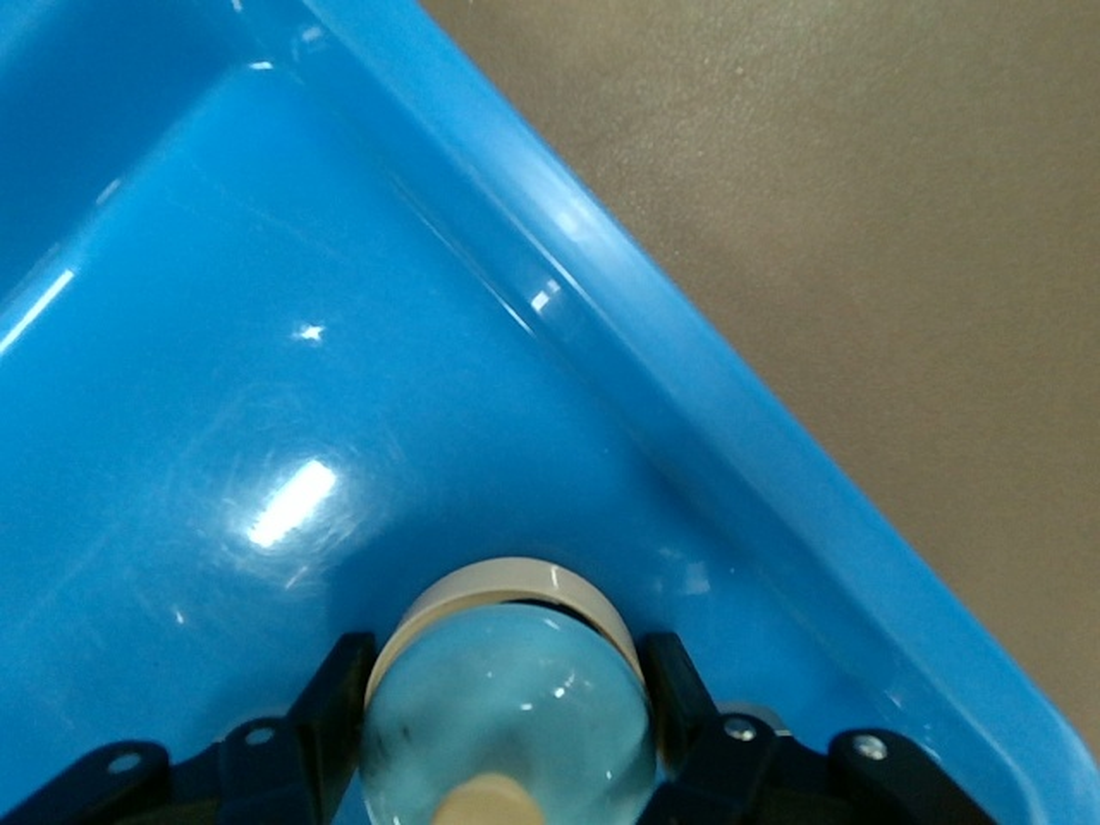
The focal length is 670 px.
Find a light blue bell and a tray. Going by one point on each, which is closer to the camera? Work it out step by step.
Light blue bell: at (509, 738), depth ≈ 11.7 cm
Tray: at (207, 342), depth ≈ 14.6 cm
Depths: 11.7 < 14.6
Answer: light blue bell
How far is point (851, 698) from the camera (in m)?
0.151
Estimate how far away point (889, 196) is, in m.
0.142
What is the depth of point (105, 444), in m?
0.148
